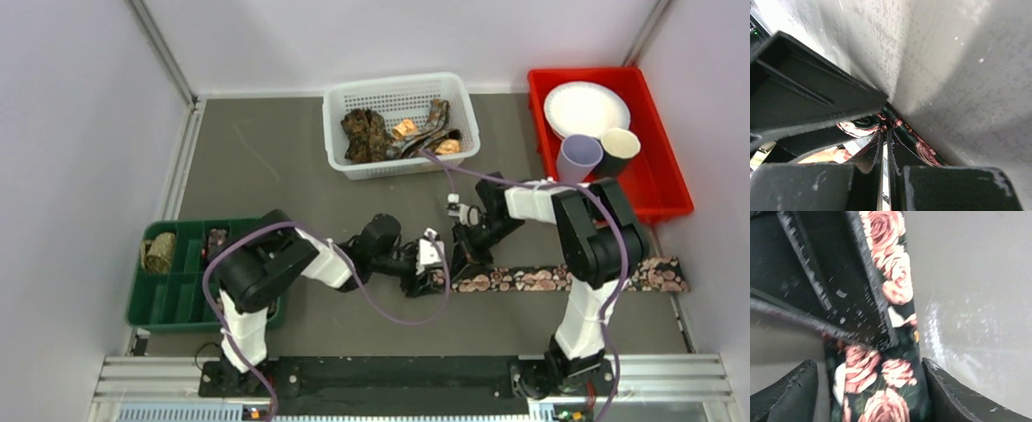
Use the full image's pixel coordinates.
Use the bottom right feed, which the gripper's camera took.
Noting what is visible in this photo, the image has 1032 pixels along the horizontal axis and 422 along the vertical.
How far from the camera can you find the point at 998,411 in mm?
86

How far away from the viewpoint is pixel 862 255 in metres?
0.12

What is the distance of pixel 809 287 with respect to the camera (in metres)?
0.12

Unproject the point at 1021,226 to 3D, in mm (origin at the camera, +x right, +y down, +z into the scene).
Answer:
(78, -54, 188)

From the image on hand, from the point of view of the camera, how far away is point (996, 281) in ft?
0.57

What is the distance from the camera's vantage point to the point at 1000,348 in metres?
0.16

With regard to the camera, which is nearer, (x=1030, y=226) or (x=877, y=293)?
(x=877, y=293)

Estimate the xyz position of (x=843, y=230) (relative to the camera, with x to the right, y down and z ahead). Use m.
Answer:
(-0.018, -0.032, 0.112)

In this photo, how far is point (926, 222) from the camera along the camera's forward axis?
0.607ft

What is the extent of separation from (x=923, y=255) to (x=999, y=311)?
0.05m

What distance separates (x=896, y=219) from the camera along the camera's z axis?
0.17 m

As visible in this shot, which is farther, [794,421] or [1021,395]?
[1021,395]

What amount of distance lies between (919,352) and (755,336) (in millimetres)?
87

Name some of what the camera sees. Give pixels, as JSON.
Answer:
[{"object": "tie", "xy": [883, 414]}]

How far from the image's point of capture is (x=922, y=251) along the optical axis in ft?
0.58

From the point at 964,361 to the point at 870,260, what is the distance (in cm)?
7.4

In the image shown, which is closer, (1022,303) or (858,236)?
(858,236)

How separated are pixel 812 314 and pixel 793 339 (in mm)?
35
